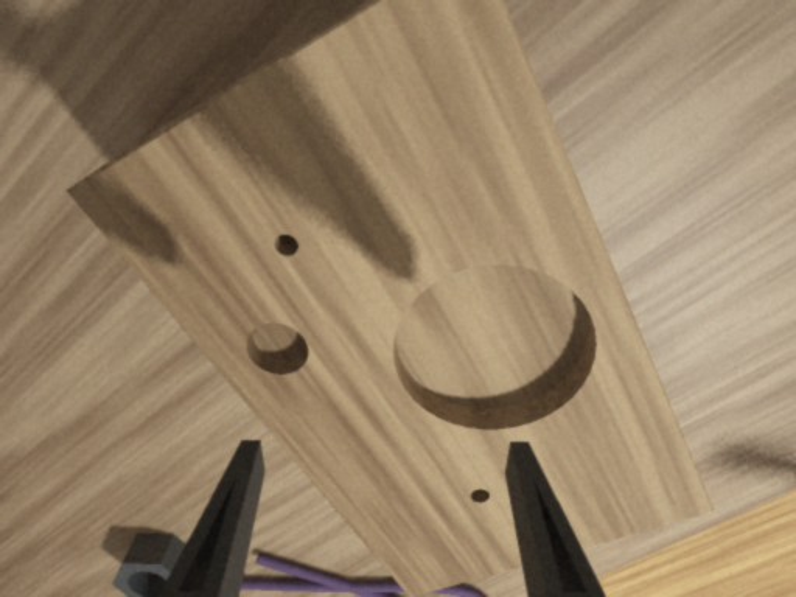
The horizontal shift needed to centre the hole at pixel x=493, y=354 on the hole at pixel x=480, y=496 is 5 centimeters.
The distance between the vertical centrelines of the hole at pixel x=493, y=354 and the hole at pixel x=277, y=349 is 5 centimeters.
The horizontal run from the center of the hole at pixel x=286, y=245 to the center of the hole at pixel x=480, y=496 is 8 centimeters.
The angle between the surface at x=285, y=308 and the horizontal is 0 deg.
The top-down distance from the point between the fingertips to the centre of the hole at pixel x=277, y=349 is 3 centimeters.
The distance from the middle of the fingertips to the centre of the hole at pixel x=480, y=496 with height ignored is 5 centimeters.
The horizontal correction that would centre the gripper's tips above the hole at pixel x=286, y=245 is 3 centimeters.
